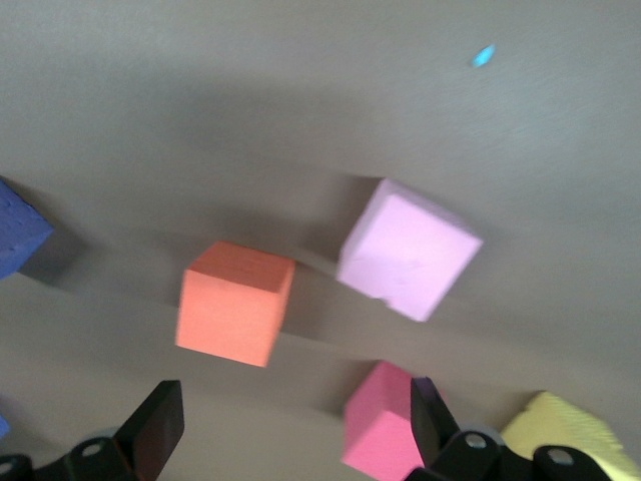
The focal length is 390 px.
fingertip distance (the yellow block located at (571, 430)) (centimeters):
24
